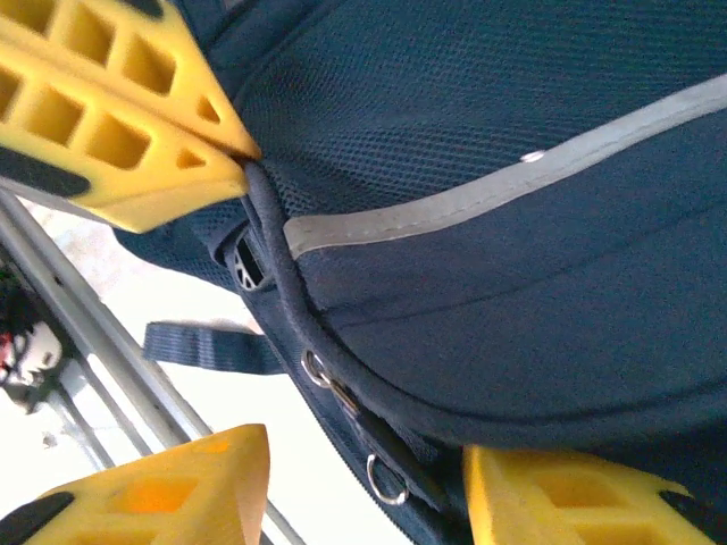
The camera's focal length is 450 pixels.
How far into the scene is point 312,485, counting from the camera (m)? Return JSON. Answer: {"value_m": 0.236}
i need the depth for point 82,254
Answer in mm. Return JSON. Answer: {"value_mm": 350}
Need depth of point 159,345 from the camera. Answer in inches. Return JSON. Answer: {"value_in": 11.6}
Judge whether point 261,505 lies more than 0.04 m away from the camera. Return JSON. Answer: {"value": true}
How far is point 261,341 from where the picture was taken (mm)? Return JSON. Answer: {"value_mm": 262}
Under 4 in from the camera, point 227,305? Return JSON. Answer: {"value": false}
